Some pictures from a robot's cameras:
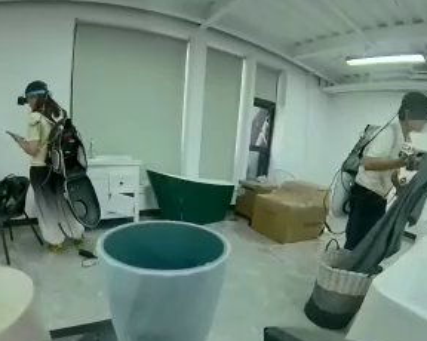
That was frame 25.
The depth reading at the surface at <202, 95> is 3.26 m.
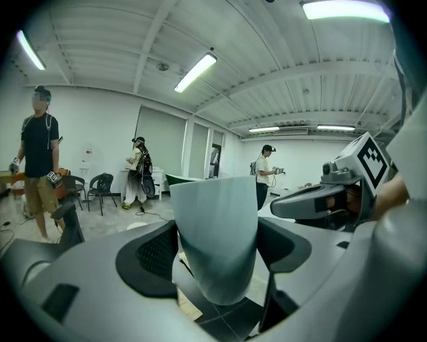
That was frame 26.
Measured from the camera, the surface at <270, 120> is 2.88 m away.
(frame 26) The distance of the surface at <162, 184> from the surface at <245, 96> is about 3.31 m.
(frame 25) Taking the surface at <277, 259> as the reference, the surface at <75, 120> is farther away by 0.49 m.
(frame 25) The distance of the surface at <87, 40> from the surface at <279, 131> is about 3.32 m.
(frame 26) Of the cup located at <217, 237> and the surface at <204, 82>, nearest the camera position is the cup located at <217, 237>.
